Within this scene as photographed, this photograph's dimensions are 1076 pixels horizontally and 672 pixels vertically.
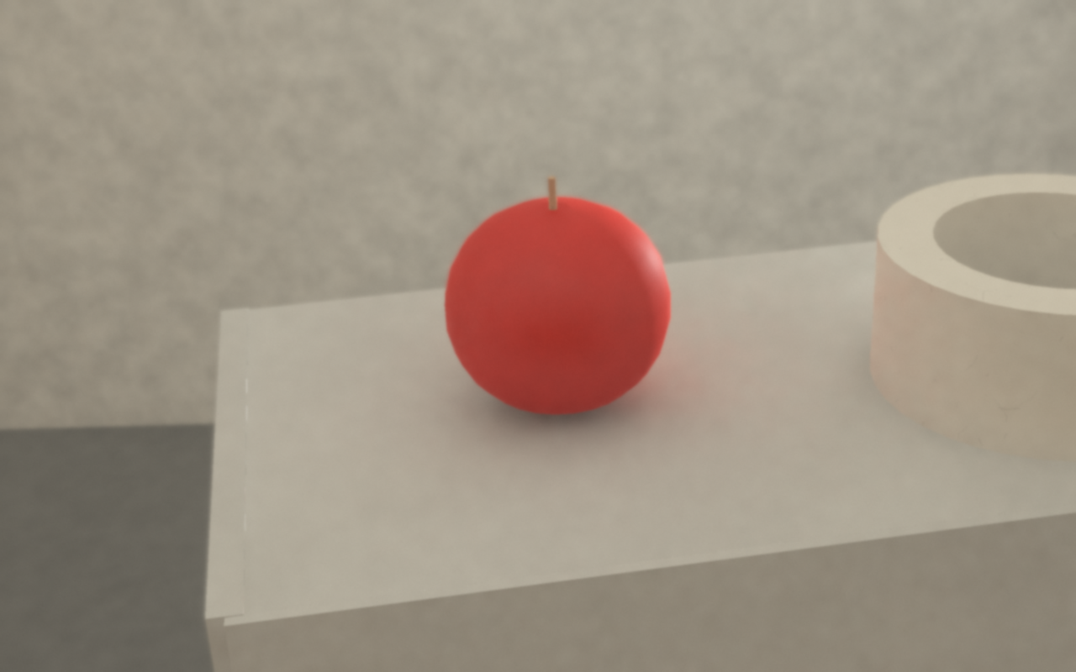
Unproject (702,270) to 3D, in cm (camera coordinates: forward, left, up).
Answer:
(59.0, -6.2, 2.5)

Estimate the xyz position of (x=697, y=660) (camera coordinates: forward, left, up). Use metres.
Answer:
(0.436, -0.045, -0.091)

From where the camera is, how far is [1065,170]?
2.930m

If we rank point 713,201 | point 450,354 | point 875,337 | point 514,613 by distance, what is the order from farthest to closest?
1. point 713,201
2. point 450,354
3. point 875,337
4. point 514,613

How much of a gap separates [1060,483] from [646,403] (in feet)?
0.422

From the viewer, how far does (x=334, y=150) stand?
9.682 feet

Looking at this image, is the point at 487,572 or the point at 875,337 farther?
the point at 875,337

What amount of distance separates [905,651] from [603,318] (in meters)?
0.130

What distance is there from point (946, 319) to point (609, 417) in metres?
0.109

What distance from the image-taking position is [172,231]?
3036 mm

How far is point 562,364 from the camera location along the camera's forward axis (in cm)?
46.2

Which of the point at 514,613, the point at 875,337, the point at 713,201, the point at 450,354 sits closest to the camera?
the point at 514,613

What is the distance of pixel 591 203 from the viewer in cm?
48.4

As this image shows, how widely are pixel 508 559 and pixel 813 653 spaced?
9.3cm

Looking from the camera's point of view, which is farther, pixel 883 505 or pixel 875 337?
pixel 875 337

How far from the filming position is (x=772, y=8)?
2806 millimetres

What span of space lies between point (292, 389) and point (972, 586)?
22.6 cm

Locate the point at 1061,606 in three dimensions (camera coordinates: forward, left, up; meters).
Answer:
(0.448, -0.151, -0.078)

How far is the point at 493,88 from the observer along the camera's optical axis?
2.887m

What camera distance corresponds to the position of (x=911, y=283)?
46.7 centimetres

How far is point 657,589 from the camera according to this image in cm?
42.3
